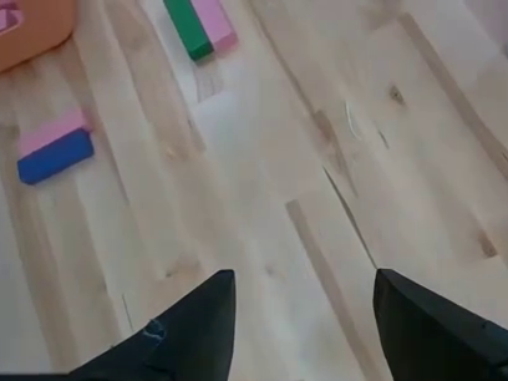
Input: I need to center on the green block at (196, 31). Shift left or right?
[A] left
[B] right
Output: A
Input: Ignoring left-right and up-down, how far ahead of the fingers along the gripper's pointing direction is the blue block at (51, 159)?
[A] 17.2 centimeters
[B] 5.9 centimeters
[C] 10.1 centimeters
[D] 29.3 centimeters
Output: D
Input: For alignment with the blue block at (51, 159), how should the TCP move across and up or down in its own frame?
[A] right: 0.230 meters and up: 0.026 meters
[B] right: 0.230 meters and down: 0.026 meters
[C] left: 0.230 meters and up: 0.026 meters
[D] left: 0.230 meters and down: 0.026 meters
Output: D
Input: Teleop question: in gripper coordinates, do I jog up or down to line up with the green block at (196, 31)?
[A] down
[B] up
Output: B
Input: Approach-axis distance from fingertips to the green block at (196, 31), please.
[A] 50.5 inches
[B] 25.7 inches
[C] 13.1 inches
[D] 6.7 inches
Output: C
